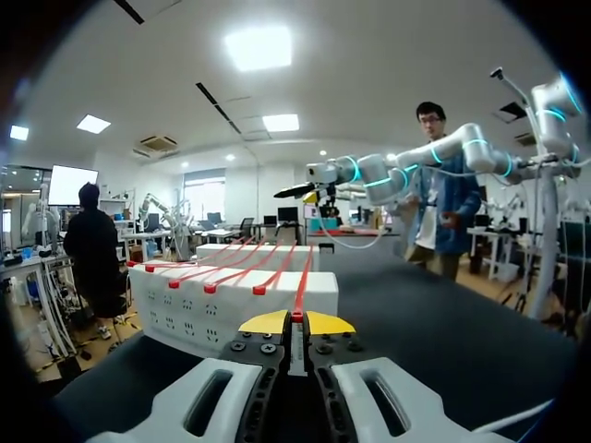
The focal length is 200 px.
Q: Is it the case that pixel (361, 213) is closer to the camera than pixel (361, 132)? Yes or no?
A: No
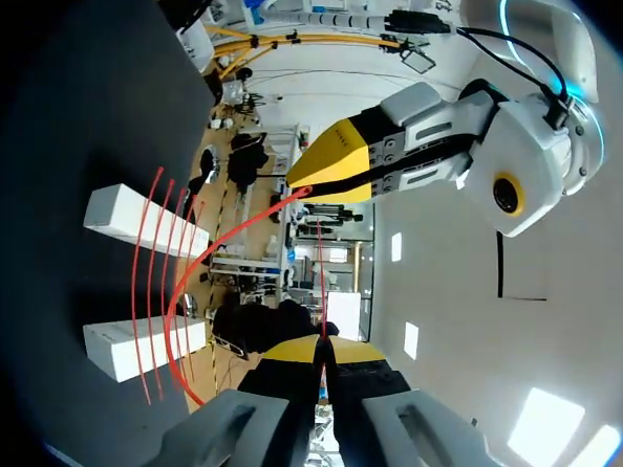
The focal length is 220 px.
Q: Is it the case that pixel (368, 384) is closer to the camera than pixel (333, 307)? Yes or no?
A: Yes
